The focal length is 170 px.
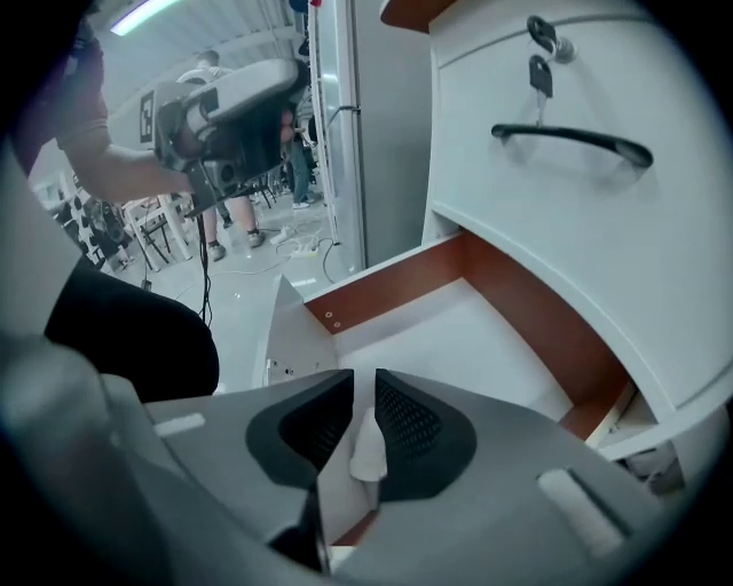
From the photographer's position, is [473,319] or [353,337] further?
[353,337]

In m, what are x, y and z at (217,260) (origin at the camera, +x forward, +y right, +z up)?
(1.169, -1.251, 0.212)

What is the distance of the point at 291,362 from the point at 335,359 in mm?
112

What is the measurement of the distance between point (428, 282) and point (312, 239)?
1196 mm

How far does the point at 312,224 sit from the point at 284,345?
5.011 feet

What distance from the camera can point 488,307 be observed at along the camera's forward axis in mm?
241

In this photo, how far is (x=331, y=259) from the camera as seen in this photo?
1095mm

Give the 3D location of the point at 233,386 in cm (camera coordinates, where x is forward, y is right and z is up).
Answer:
(56.1, -56.6, -42.5)

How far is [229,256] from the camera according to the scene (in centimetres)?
119.1

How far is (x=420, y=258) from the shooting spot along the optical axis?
0.791ft

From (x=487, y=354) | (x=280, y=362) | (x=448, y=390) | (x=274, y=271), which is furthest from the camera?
(x=274, y=271)

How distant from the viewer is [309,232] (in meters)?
1.373

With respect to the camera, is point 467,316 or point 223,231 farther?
point 223,231

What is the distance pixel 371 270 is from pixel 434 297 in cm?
12.5

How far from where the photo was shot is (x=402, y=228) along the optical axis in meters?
0.681

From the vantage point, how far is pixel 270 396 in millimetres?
67

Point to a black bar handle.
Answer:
(575, 136)

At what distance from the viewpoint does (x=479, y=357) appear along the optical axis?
203 millimetres
